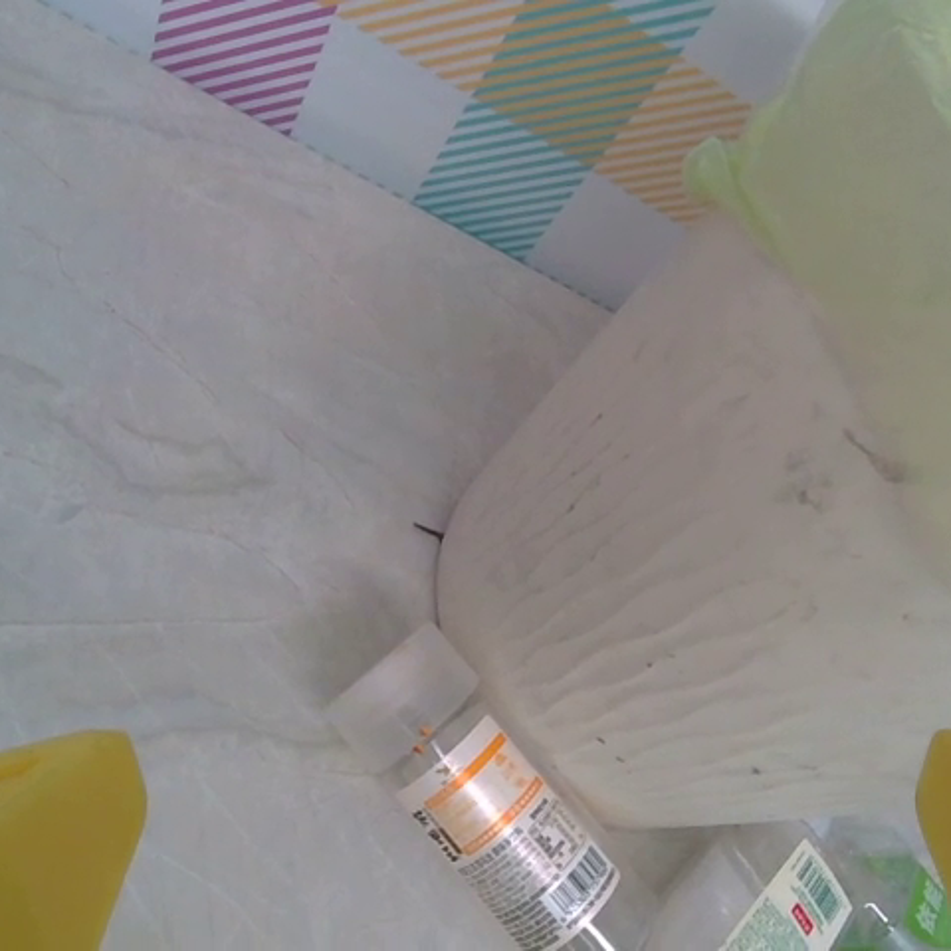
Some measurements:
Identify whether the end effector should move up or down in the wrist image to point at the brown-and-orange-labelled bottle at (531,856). Down
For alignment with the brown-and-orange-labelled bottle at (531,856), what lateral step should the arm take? Right 0.003 m
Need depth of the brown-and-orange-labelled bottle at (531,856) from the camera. 0.294 m
